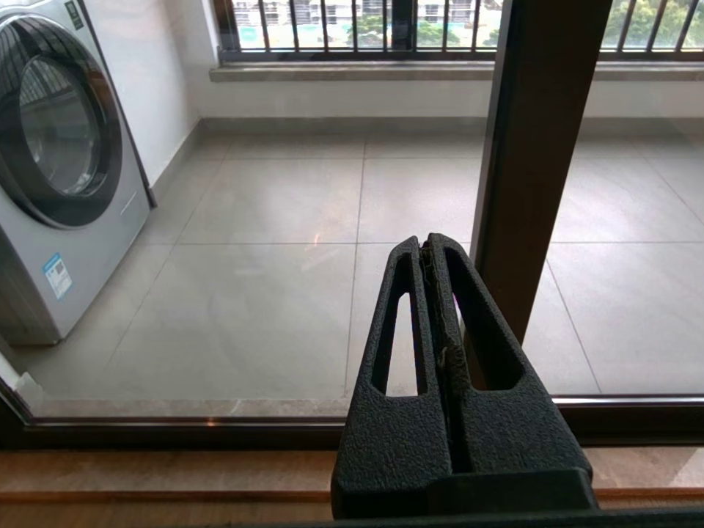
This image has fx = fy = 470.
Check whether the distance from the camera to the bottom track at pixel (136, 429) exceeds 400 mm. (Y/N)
Y
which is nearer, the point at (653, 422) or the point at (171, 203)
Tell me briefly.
The point at (653, 422) is in front.
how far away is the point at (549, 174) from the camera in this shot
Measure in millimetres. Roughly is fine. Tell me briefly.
Approximately 507 mm.
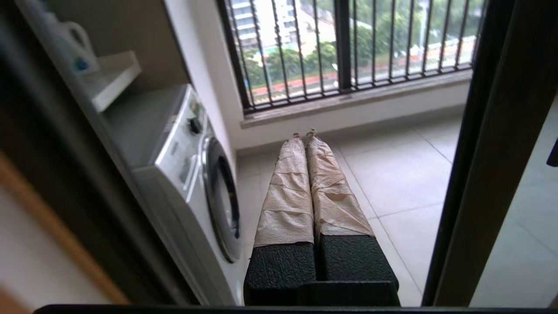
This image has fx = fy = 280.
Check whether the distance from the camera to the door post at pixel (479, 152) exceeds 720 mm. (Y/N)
N
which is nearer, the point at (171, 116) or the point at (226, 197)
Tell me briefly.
The point at (171, 116) is in front.
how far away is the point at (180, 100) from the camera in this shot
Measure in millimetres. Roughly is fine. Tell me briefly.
Approximately 982 mm.
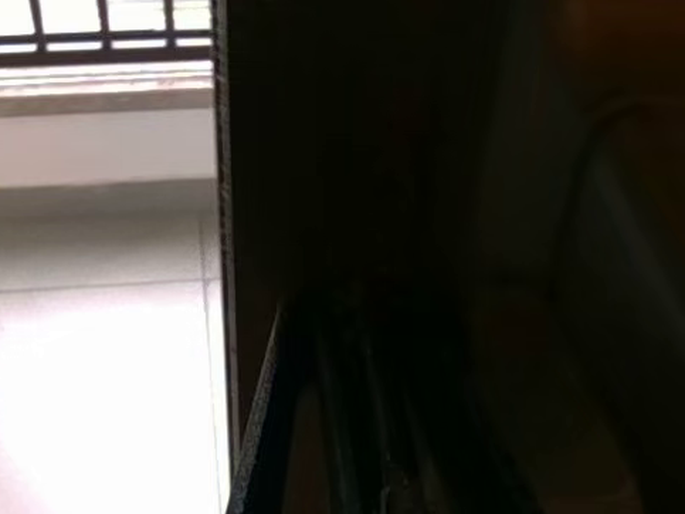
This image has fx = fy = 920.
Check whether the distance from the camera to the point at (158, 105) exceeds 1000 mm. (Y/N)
Y
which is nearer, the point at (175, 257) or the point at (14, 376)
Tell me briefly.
The point at (14, 376) is in front.
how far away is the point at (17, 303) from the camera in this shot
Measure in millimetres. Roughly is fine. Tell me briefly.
Approximately 1648 mm.
